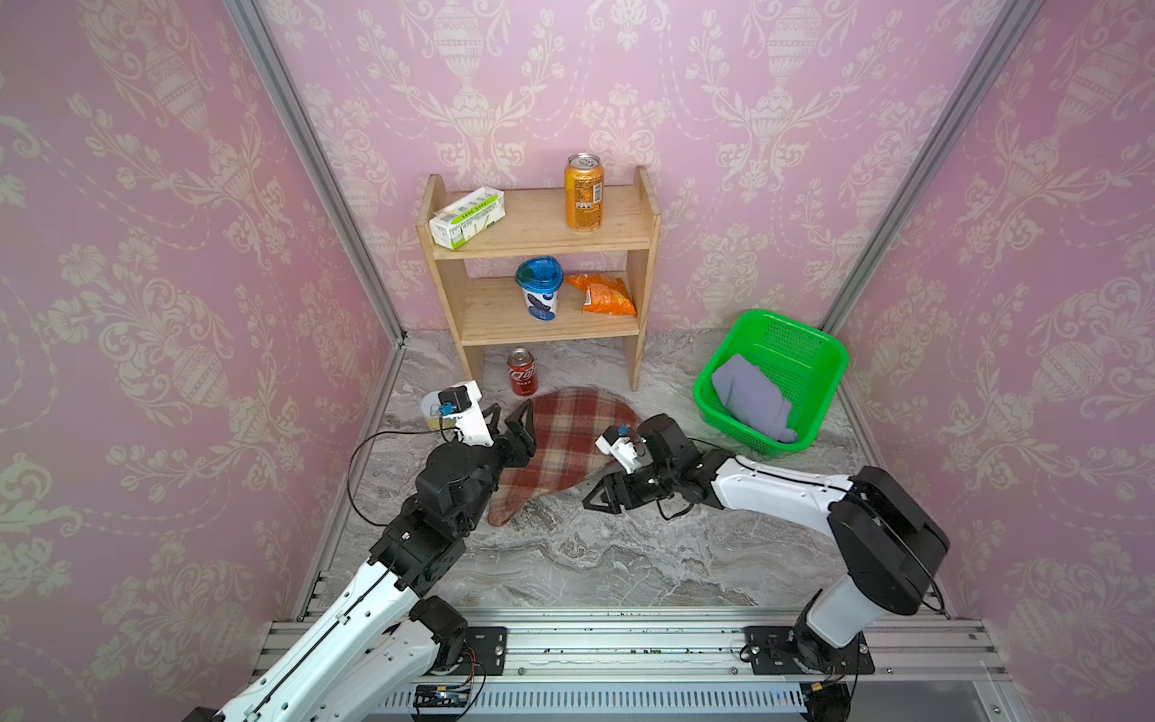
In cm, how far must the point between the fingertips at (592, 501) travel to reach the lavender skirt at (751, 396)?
43.6
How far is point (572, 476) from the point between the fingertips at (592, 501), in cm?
10.7
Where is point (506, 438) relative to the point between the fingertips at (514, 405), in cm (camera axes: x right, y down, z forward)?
0.8, 3.8, -10.9
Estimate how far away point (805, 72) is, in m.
0.775
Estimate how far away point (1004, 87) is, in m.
0.740
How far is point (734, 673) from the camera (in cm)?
73.6
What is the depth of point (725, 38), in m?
0.737
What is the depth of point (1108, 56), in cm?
59.5
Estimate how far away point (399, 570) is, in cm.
49.3
